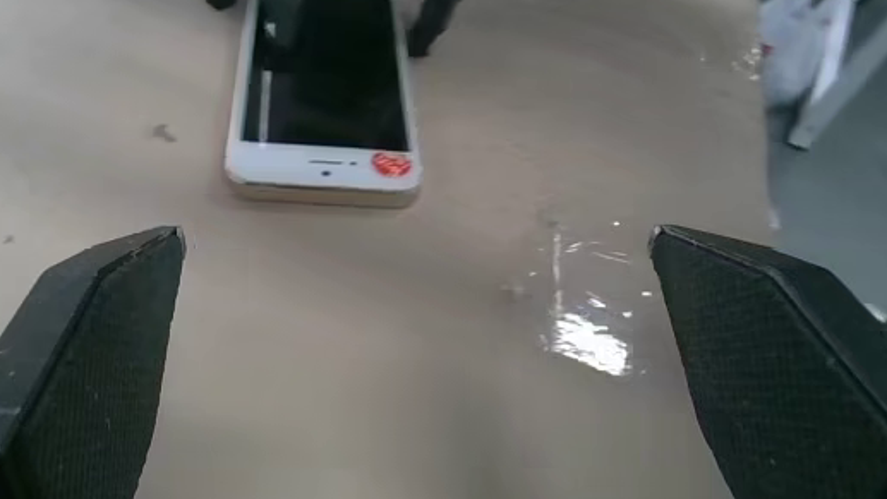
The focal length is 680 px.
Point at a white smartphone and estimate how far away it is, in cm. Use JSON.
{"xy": [321, 122], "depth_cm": 19.5}
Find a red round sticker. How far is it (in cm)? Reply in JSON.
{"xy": [390, 165], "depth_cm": 18.6}
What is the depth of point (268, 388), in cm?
13.6
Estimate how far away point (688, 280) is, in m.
0.091
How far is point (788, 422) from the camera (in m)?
0.068
